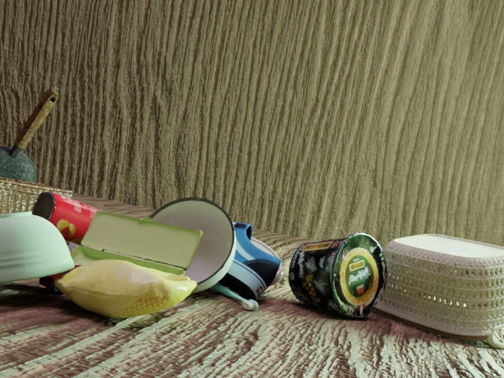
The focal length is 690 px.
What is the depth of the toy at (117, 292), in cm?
81.1
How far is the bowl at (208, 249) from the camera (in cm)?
104.6
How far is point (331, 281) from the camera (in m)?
1.06
